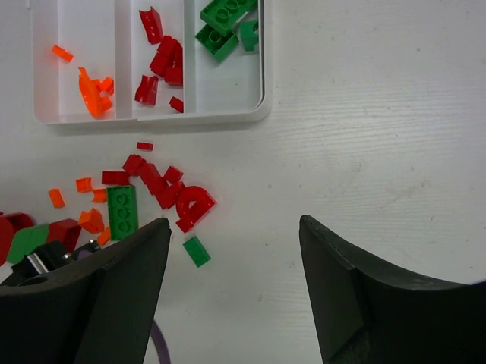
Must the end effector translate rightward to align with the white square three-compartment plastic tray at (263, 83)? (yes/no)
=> Yes
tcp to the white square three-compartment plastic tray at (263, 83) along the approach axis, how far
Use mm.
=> 177
